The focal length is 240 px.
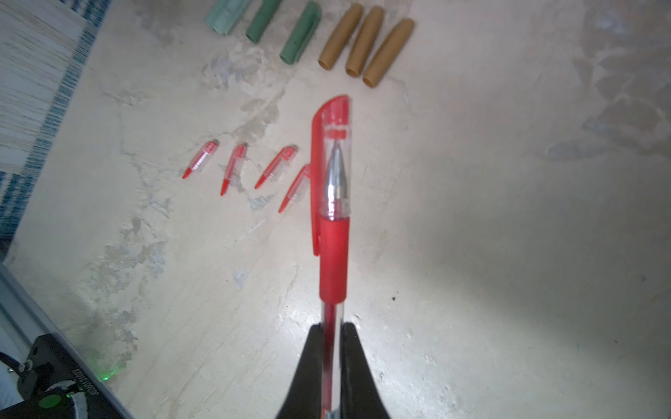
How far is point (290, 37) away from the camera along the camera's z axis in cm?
22.8

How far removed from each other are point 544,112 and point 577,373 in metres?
0.16

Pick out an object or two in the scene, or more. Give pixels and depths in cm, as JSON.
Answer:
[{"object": "red pen", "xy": [333, 254], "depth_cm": 8.0}]

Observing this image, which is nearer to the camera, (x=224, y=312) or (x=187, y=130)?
(x=224, y=312)

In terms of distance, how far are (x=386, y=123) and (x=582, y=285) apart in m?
0.17

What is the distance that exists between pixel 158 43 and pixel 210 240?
256 mm

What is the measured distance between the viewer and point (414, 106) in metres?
0.20

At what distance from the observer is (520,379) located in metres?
0.16

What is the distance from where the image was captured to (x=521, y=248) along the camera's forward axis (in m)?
0.17

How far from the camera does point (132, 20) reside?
1.063 ft

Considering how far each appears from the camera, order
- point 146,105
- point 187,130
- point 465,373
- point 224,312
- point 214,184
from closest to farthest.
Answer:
point 465,373 < point 224,312 < point 214,184 < point 187,130 < point 146,105

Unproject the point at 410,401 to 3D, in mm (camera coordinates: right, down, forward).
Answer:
(58, 134, 174)

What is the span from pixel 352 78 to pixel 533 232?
0.18m

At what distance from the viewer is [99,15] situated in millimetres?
386

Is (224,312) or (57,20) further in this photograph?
(57,20)

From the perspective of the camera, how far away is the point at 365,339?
18.7 cm

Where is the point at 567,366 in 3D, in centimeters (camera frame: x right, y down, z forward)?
(15.0, 9.5, 15.0)

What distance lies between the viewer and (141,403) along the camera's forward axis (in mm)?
244
